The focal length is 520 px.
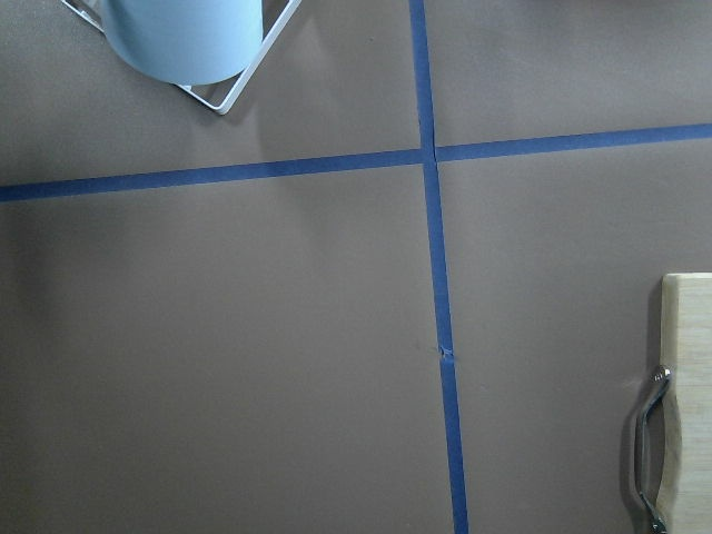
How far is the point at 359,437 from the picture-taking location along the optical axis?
1.128 ft

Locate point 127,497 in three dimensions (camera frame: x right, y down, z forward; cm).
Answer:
(-15.1, 15.0, 34.0)

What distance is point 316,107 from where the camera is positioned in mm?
334

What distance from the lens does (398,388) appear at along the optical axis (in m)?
0.343

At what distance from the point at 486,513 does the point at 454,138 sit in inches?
9.90

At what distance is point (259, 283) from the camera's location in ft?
1.108

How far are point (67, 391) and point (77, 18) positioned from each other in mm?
239

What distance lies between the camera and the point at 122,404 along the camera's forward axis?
0.338 m

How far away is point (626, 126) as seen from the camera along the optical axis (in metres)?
0.341

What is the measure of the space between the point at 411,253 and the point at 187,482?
21.1cm

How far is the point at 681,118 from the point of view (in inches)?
13.47

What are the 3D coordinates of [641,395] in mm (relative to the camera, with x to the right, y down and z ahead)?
(192, 85, 349)

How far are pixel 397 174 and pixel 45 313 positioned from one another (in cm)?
24.5

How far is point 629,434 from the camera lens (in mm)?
350

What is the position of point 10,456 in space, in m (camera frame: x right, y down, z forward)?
(-0.226, 0.122, 0.337)

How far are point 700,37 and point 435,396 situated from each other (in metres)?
0.296

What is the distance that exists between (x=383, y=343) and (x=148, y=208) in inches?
6.90

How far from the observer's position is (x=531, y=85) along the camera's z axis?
0.338 metres
